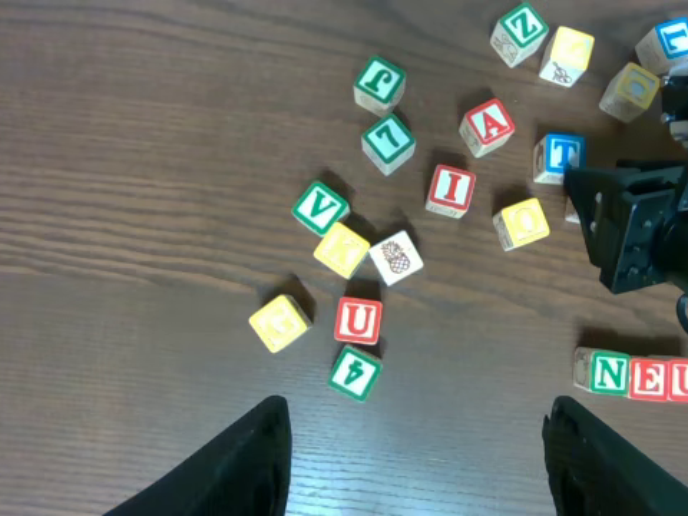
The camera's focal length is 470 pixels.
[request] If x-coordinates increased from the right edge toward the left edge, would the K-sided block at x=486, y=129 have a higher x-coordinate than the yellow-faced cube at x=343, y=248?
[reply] no
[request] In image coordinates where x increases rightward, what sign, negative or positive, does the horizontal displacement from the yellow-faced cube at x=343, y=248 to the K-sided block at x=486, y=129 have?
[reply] positive
